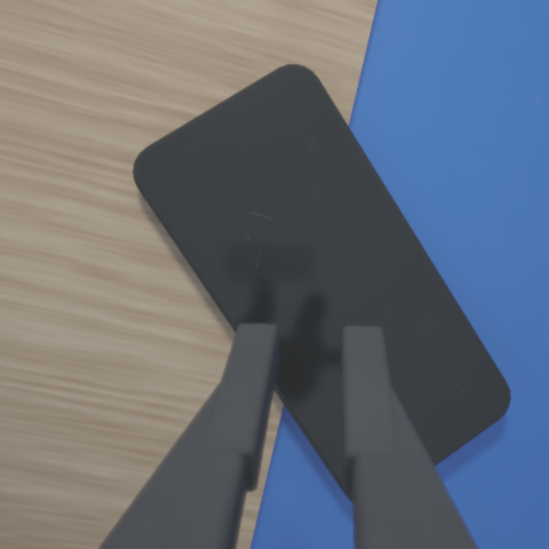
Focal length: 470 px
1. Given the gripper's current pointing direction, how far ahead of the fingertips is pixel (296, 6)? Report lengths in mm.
109
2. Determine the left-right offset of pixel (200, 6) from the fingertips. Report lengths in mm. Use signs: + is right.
-44
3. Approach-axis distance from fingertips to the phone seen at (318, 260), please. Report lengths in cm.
5.9
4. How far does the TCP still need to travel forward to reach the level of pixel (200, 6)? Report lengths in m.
0.104
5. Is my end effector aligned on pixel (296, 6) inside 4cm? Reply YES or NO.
NO
